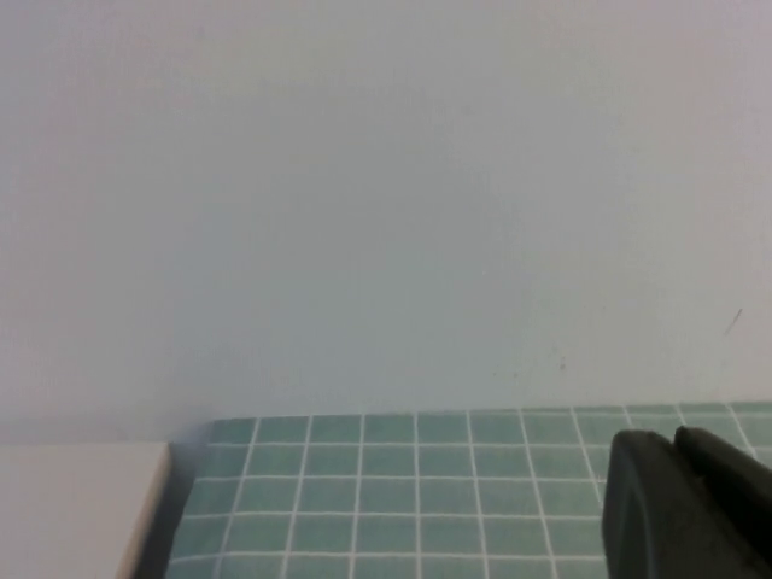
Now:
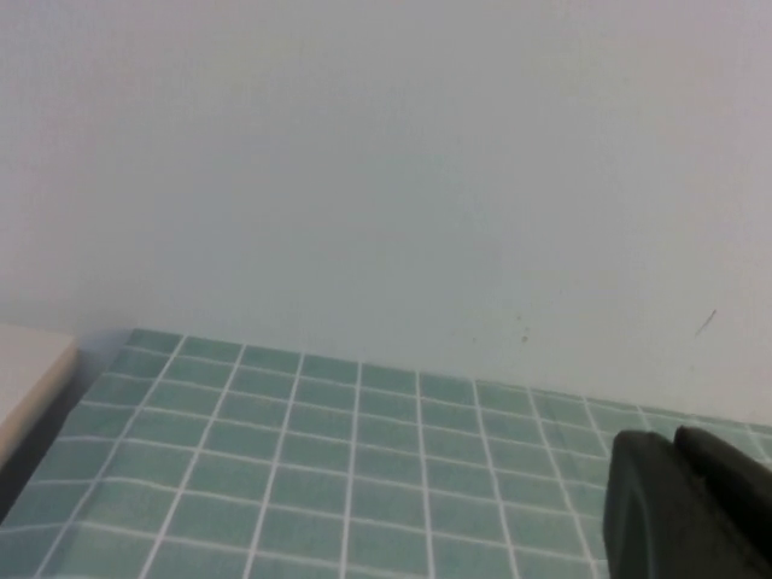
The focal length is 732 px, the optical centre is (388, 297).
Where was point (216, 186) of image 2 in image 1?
[255, 299]
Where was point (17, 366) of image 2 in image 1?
[126, 489]
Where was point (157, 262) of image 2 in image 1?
[220, 366]
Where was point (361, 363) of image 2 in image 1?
[416, 414]
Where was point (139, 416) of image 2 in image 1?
[233, 525]
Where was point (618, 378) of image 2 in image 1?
[656, 386]
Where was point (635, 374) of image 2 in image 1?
[672, 381]
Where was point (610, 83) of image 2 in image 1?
[600, 148]
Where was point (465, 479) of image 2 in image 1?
[519, 536]
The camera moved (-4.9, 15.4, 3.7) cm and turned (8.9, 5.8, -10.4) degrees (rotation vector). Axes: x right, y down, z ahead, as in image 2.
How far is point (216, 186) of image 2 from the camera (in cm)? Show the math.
Match in image 1: (255, 299)
Lens distortion: small
With the camera's turn undone = (255, 299) rotated by (-8.9, -5.8, 10.4) degrees = (167, 383)
Disparity in y = 383 - 186 = 197 px
Pixels from centre = 383 - 297 = 86 px
Depth = (focal length * move down - pixels from centre * move ahead) / disparity = (732 * 15.4 - 86 * 3.7) / 197 = (11272.8 - 318.2) / 197 = 10954.6 / 197 = 55.6 cm
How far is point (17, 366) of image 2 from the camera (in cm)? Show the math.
Match in image 1: (126, 489)
Lens distortion: small
With the camera's turn undone = (126, 489) rotated by (-8.9, -5.8, 10.4) degrees = (-22, 564)
Disparity in y = 564 - 366 = 198 px
Pixels from centre = 564 - 297 = 267 px
Depth = (focal length * move down - pixels from centre * move ahead) / disparity = (732 * 15.4 - 267 * 3.7) / 198 = (11272.8 - 987.9) / 198 = 10284.9 / 198 = 51.9 cm
